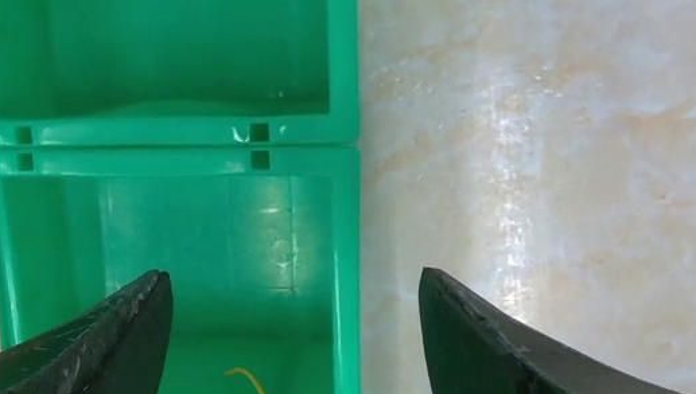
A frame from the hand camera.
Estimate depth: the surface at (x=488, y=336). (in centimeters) 9.9 cm.
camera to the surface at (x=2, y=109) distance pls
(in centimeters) 24.5 cm.
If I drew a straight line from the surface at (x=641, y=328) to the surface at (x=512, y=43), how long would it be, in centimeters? 15.2 cm.
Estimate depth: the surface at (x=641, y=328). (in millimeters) 292 mm.
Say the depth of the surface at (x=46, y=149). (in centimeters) 20.7 cm.
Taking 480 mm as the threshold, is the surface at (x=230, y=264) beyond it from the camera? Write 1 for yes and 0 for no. 0
